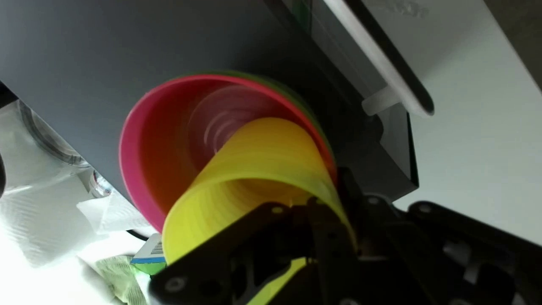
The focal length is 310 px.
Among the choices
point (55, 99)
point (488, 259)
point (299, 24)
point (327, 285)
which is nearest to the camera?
point (327, 285)

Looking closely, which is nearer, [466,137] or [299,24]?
[299,24]

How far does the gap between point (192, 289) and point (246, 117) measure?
149 millimetres

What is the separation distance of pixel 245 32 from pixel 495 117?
0.335 meters

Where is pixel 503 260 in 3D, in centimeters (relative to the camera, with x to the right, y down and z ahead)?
(7.1, 3.3, 9.6)

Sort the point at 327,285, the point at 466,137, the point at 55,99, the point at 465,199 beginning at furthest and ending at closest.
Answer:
the point at 465,199 > the point at 466,137 > the point at 55,99 > the point at 327,285

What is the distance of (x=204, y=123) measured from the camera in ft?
0.729

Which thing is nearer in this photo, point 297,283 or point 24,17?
point 297,283

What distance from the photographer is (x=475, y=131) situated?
15.08 inches

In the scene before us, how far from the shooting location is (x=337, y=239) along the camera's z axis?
97 mm

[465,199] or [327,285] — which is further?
[465,199]

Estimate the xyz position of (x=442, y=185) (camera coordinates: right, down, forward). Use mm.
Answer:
(230, 42, 420)

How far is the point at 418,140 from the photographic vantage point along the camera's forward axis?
40.3cm

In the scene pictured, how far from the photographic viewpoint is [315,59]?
0.194m

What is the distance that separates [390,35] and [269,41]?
0.231 metres

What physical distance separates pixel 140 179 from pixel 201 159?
0.169 feet

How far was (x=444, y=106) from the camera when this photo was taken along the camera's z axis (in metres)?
0.380

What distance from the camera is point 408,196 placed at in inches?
17.27

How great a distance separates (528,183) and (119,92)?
0.475 m

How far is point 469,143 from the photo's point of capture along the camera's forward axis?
0.391 metres

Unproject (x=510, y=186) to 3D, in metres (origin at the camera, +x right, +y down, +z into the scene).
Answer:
(0.306, 0.041, 0.401)

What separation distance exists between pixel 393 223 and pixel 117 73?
21.5cm

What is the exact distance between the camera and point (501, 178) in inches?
15.70
